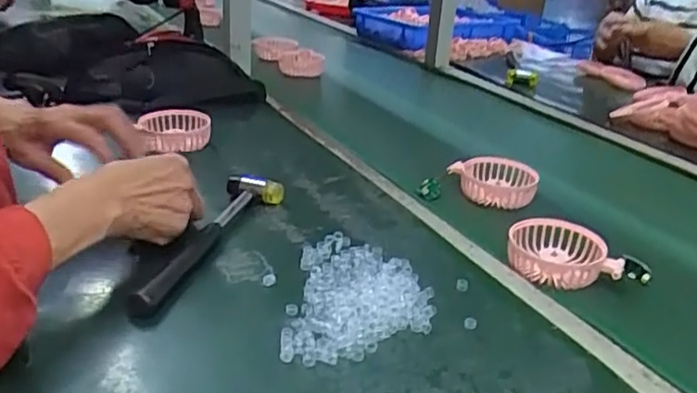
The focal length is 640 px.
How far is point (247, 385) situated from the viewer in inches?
17.63

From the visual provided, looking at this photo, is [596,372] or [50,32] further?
[50,32]

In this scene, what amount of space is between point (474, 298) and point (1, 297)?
1.191 ft

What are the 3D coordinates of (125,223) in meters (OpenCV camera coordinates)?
(-0.194, 0.024, 0.559)

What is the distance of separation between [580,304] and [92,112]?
20.47 inches

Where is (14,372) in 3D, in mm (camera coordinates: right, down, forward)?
(-231, 122, 445)

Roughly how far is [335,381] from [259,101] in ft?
2.189

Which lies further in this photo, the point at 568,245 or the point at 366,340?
the point at 568,245

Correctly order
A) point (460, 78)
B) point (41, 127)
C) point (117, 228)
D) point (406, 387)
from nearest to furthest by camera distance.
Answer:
point (406, 387) < point (117, 228) < point (41, 127) < point (460, 78)

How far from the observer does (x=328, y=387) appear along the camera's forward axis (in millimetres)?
451

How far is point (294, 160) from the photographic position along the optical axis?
0.844 m

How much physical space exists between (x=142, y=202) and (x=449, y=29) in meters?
1.041

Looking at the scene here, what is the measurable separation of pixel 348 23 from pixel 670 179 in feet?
4.166

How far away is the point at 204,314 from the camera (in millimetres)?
528

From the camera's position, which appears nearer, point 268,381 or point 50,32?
point 268,381

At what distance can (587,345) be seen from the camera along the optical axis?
51.8cm

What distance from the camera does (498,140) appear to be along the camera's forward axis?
1.340 m

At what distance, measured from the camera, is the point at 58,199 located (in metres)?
0.518

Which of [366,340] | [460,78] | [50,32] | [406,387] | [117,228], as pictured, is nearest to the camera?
[406,387]

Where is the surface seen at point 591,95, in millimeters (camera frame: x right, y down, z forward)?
(539, -225, 1423)

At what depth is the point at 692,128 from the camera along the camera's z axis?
3.326ft

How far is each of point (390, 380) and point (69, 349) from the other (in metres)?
0.240

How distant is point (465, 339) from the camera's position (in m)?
0.507
